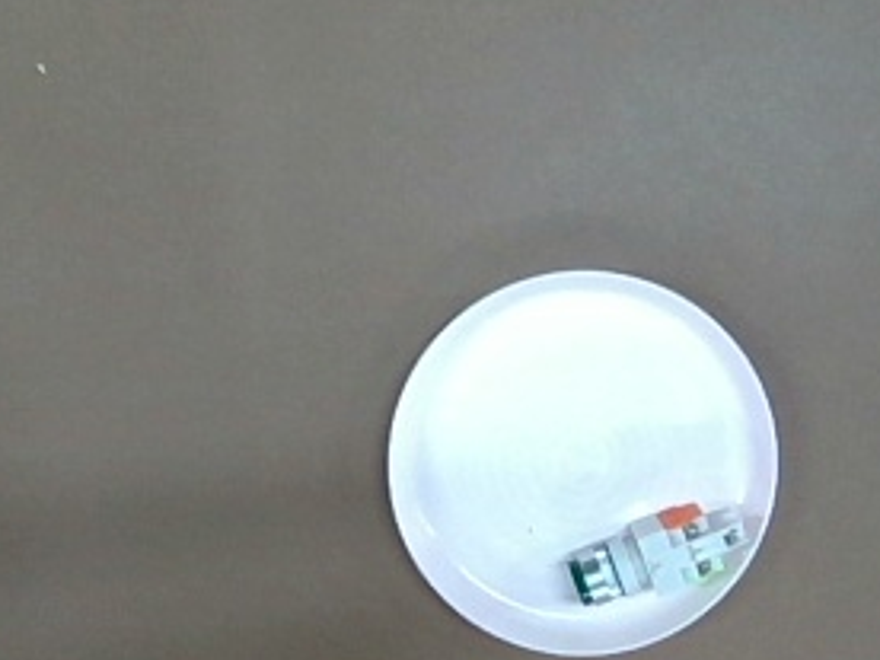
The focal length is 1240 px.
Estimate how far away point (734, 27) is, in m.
0.578
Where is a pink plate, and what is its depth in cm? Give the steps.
Location: (534, 406)
Edge pixels: (387, 463), (779, 463)
Apparent span = 779 - 387 = 392 px
True span ~ 18.7 cm
Depth = focal length * true span / apparent span = 1240 * 18.7 / 392 = 59.2 cm
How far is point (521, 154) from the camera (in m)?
0.587
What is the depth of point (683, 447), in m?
0.597
